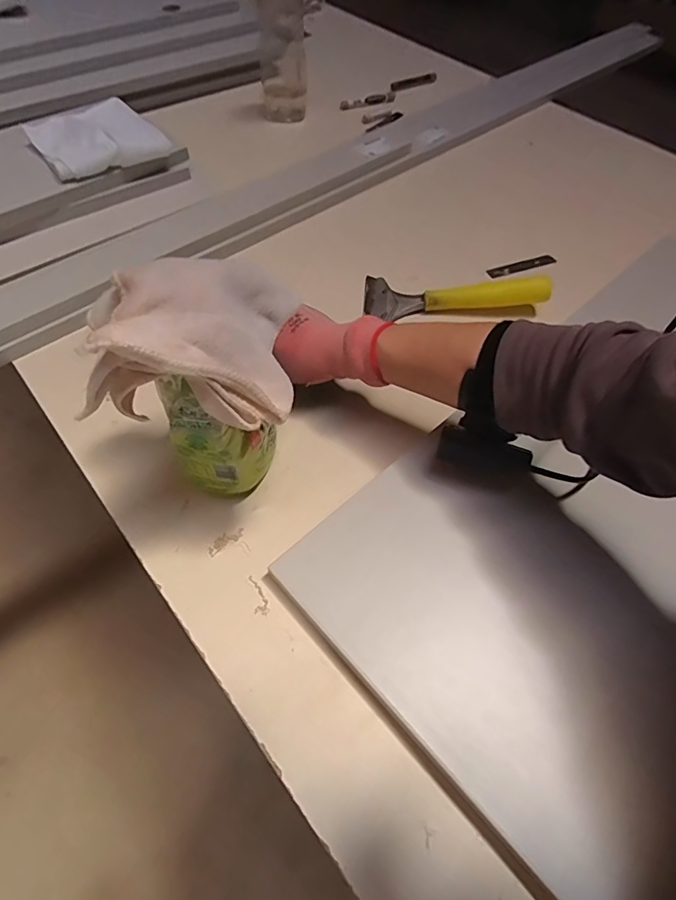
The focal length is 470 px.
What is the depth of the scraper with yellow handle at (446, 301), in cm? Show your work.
Edges: (363, 299), (550, 298)
True size ≈ 21.6 cm
Size in the image = √((550 − 363)² + (299 − 298)²) = 187 px
Distance from the camera = focal length × true size / size in the image = 470 × 21.6 / 187 = 54.3 cm
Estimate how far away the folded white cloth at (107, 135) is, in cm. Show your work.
Edges: (24, 126), (173, 149)
True size ≈ 19.8 cm
Size in the image = √((173 − 24)² + (149 − 126)²) = 151 px
Distance from the camera = focal length × true size / size in the image = 470 × 19.8 / 151 = 61.6 cm
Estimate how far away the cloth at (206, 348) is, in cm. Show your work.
Edges: (88, 314), (294, 313)
True size ≈ 12.3 cm
Size in the image = √((294 − 88)² + (314 − 313)²) = 206 px
Distance from the camera = focal length × true size / size in the image = 470 × 12.3 / 206 = 28.1 cm
